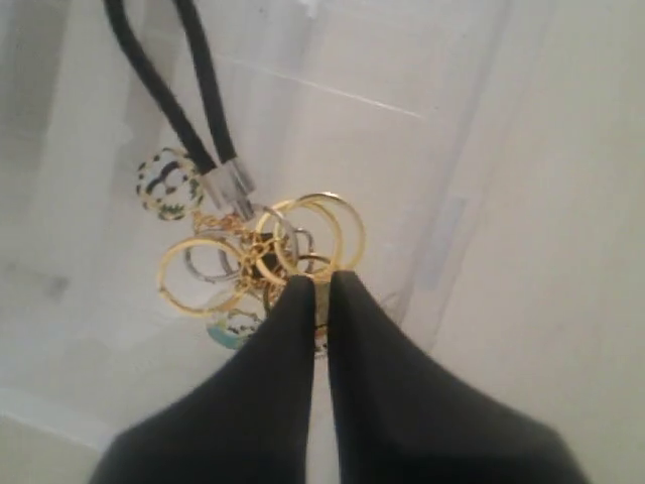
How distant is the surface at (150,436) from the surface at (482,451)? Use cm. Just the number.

3.8

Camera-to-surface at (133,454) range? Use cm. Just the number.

5.4

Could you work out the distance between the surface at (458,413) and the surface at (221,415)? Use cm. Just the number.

3.2

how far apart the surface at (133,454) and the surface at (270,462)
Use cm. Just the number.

1.6

